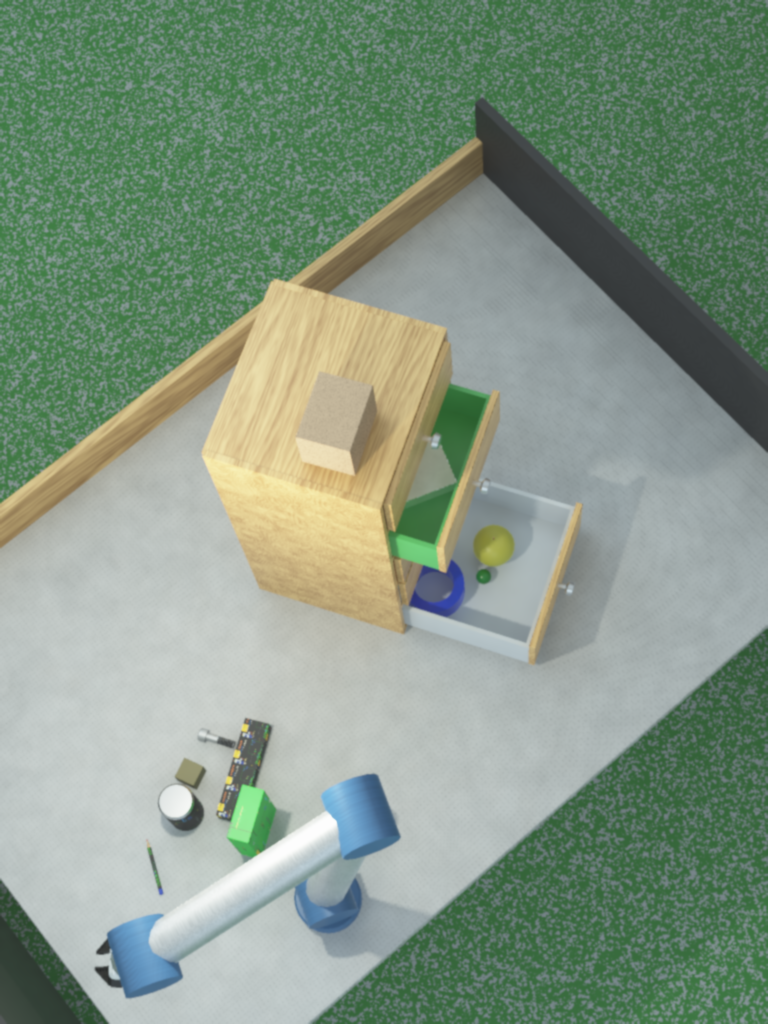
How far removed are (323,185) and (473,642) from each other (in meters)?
1.615

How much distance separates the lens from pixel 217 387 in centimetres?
361.5

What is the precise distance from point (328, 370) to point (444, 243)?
0.929 m

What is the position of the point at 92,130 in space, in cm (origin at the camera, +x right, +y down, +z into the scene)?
(-75.5, -98.8, 462.9)

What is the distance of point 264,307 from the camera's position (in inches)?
114.10

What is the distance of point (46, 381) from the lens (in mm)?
4389

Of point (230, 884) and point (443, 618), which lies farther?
point (443, 618)

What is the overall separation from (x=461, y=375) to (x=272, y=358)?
2.614 ft

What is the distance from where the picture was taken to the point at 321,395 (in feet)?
8.953

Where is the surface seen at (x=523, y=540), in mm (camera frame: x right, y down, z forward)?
(269, 55, 3445)

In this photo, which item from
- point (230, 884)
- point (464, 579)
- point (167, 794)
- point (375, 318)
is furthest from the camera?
point (464, 579)

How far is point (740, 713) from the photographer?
3993 mm

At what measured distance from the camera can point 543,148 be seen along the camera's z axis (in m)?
4.523

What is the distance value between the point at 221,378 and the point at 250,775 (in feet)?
2.712

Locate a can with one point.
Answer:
(181, 807)

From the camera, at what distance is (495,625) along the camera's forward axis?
3.390 metres

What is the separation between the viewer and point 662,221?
4430mm

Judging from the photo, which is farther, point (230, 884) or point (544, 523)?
point (544, 523)
